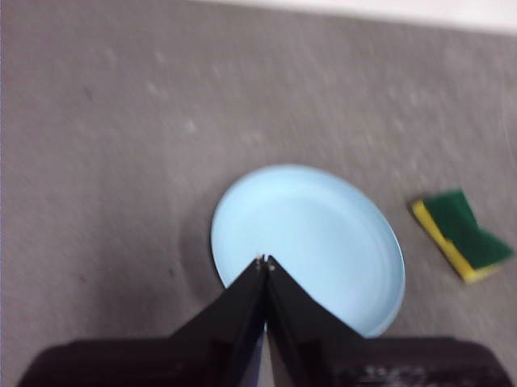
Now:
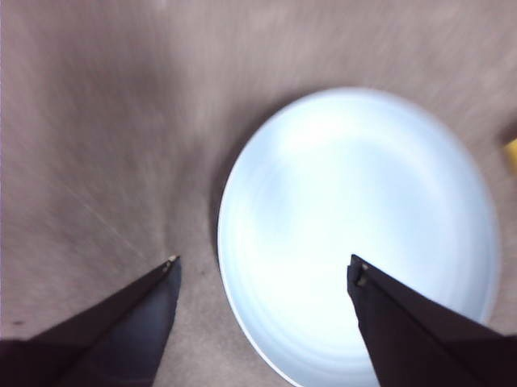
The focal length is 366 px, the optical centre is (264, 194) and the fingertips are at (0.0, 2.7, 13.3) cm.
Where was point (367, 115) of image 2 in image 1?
[311, 183]
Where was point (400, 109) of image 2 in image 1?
[332, 179]
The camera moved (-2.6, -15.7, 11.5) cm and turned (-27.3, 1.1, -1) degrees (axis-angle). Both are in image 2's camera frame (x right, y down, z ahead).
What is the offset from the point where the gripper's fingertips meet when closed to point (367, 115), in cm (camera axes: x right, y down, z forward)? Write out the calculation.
Same point in image 1: (311, 183)
Lens distortion: small
With the camera's turn undone = (311, 183) rotated by (27.3, -1.1, 1) degrees = (312, -8)
Shift in y = -8 − 115 = -123 px
Pixels from centre = -8 − 194 = -202 px
Depth = (focal length × move down − pixels from centre × move ahead) ÷ shift = (366 × (-15.7) − (-202) × 11.5) ÷ (-123) = (-5746.2 − (-2323)) ÷ (-123) = -3423.2 ÷ (-123) = 27.8 cm
Right of the camera = (x − centre x) × depth ÷ focal length = (367 − 264) × 27.8 ÷ 366 = 7.8 cm
Down from the camera = (y − centre y) × depth ÷ focal length = (115 − 194) × 27.8 ÷ 366 = -6.0 cm
From the fingertips = (right, down, depth) − fingertips = (7.8, -6.0, 27.8) − (0.0, 2.7, 13.3) = (7.8, -8.7, 14.5) cm
If I closed now, would that point be between the fingertips? no
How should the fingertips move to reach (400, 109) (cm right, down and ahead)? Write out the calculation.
Same point in image 1: (332, 179)
Lens distortion: small
With the camera's turn undone = (332, 179) rotated by (27.3, -1.1, 1) degrees = (336, -12)
Shift in y = -12 − 109 = -121 px
Pixels from centre = -12 − 194 = -206 px
Depth = (focal length × move down − pixels from centre × move ahead) ÷ shift = (366 × (-15.7) − (-206) × 11.5) ÷ (-121) = (-5746.2 − (-2369)) ÷ (-121) = -3377.2 ÷ (-121) = 27.9 cm
Right of the camera = (x − centre x) × depth ÷ focal length = (400 − 264) × 27.9 ÷ 366 = 10.4 cm
Down from the camera = (y − centre y) × depth ÷ focal length = (109 − 194) × 27.9 ÷ 366 = -6.5 cm
From the fingertips = (right, down, depth) − fingertips = (10.4, -6.5, 27.9) − (0.0, 2.7, 13.3) = (10.4, -9.2, 14.6) cm
If I closed now, would that point be between the fingertips? no
